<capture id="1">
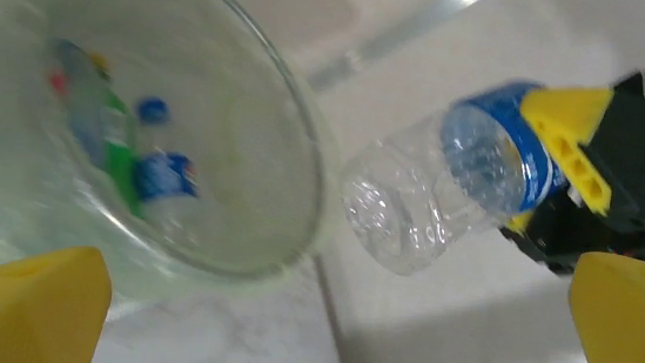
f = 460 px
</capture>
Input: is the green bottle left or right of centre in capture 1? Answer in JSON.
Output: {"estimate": "left"}
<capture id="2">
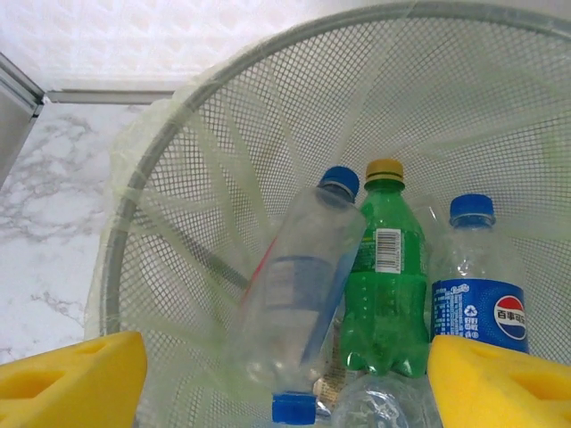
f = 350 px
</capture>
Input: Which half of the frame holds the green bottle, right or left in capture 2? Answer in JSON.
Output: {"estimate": "right"}
